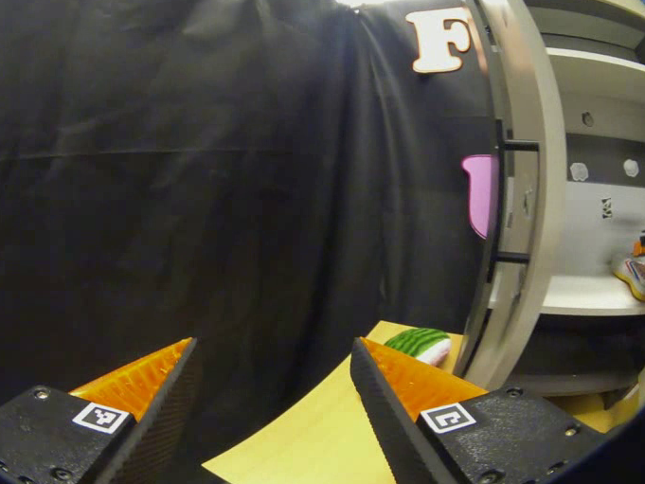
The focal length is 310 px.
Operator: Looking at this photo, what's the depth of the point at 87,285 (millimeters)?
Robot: 309 mm
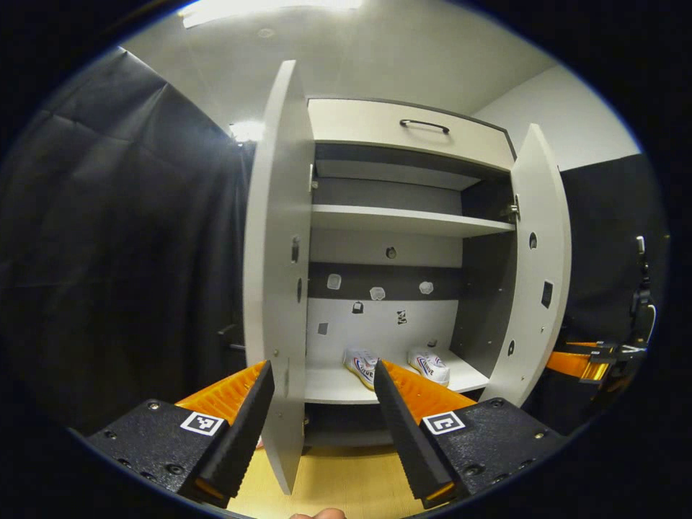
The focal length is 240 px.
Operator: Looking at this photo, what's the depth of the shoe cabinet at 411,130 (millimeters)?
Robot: 404 mm
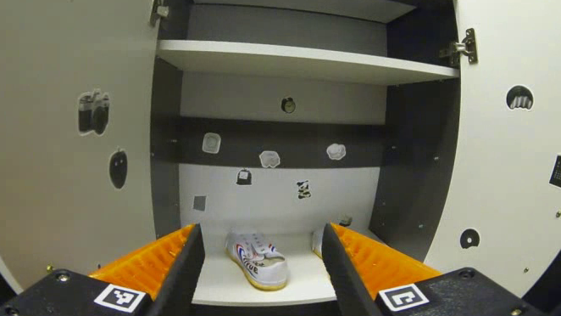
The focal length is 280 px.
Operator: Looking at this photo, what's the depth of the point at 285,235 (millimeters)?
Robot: 647 mm
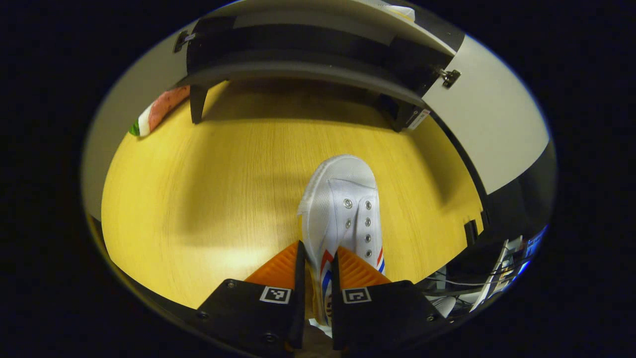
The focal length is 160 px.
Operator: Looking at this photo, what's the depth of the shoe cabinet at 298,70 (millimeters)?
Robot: 175 mm
